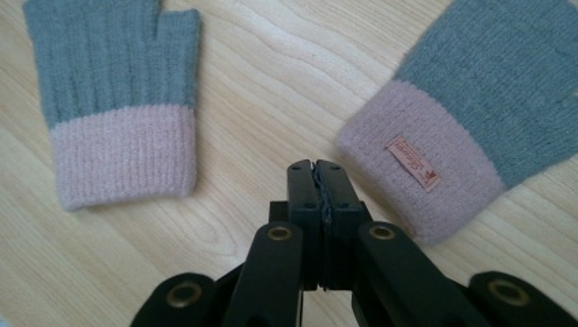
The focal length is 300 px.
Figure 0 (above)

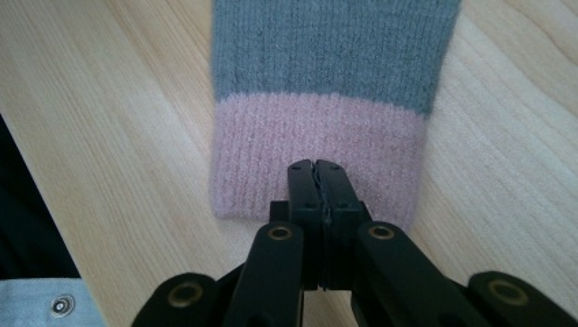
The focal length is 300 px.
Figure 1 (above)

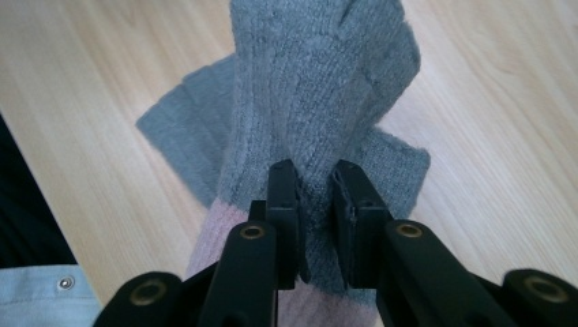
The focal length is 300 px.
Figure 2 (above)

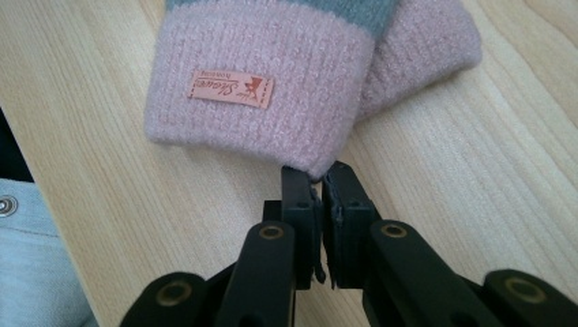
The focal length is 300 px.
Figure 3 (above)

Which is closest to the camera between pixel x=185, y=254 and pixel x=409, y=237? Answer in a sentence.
Pixel x=409, y=237 is the nearer one.
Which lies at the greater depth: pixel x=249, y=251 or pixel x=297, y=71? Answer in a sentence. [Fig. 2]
It would be pixel x=297, y=71.
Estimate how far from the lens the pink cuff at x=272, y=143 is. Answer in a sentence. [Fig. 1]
It's 0.125 metres away.
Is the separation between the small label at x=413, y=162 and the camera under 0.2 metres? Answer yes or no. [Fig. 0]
Yes
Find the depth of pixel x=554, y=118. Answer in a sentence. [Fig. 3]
It's 0.118 metres away.
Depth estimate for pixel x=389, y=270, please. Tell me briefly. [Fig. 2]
0.071 metres.
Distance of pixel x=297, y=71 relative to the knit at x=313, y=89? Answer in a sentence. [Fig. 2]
They're about 0.007 metres apart.
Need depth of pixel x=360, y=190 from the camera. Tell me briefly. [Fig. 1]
0.101 metres or so.
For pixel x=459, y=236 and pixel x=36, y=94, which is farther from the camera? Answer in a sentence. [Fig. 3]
Pixel x=36, y=94 is farther.
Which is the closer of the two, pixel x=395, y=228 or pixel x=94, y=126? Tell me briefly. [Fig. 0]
Going with pixel x=395, y=228.
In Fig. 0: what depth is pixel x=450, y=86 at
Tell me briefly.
Estimated at 0.162 metres.
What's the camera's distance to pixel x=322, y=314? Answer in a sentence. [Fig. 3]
It's about 0.122 metres away.
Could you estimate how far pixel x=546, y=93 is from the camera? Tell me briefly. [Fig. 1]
Around 0.115 metres.
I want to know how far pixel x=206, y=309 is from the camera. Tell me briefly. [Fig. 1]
Close to 0.050 metres.
